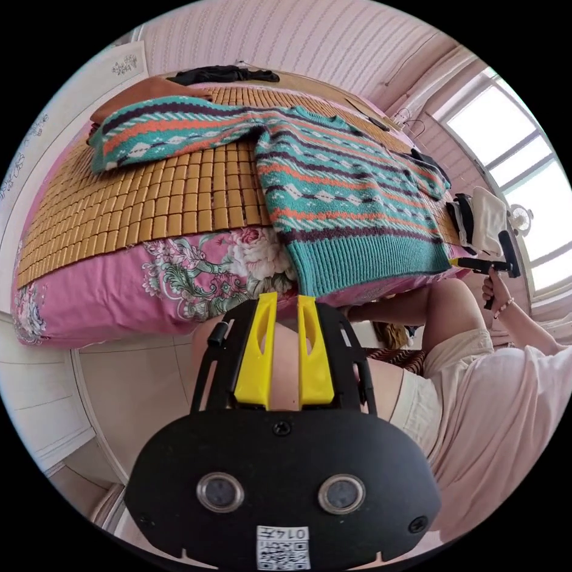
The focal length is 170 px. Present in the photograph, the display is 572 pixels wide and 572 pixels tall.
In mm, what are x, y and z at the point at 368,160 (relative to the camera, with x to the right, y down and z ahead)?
(225, -351, 367)

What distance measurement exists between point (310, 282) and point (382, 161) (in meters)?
0.483

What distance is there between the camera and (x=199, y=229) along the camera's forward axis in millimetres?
206

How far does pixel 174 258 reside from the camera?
189 mm

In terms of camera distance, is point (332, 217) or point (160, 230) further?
point (332, 217)

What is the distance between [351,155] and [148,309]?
0.527 metres

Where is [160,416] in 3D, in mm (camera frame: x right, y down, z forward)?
(-492, 497, 431)

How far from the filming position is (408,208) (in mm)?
361

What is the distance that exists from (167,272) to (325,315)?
0.197 meters

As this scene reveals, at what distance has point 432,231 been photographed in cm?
36.4

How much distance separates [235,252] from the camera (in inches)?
8.44

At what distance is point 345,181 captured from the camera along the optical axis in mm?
302

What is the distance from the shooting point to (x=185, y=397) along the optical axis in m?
0.500

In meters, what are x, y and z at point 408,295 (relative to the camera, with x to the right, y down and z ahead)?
(0.416, 0.027, 0.490)

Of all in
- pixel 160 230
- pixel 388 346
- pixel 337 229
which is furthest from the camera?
pixel 388 346

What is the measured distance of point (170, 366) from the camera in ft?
1.685

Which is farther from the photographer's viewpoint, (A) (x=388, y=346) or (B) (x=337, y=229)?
(A) (x=388, y=346)

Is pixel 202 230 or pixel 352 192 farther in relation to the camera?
pixel 352 192

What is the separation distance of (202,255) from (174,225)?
63mm

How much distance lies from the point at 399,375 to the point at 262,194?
0.347 metres

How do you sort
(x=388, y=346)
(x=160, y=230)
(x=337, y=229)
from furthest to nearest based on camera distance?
(x=388, y=346) > (x=337, y=229) > (x=160, y=230)

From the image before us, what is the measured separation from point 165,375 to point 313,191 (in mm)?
744

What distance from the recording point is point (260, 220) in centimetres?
23.0
